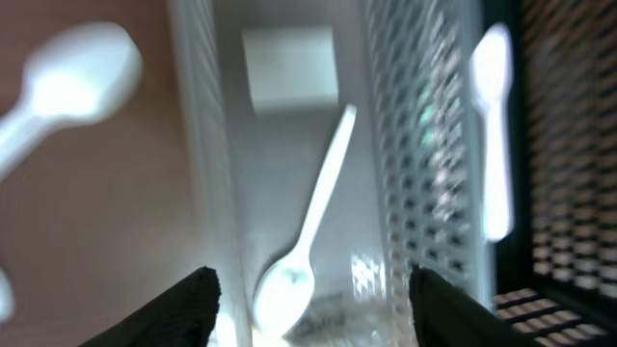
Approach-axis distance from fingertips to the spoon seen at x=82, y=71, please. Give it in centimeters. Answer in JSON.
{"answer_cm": 11.7}
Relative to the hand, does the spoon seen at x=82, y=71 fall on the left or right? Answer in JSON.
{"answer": "left"}
